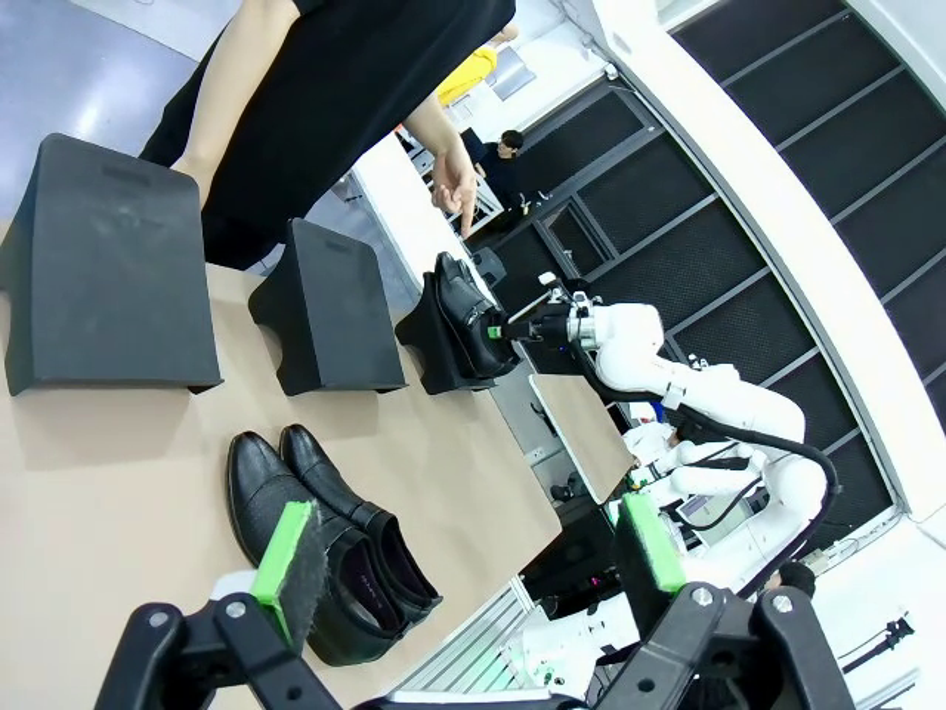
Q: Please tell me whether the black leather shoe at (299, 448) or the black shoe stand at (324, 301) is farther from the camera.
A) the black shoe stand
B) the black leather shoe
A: A)
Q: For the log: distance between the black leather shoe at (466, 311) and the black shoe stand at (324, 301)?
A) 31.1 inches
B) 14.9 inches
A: B)
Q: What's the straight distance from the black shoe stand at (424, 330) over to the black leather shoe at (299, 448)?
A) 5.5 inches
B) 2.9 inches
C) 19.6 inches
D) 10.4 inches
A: C)
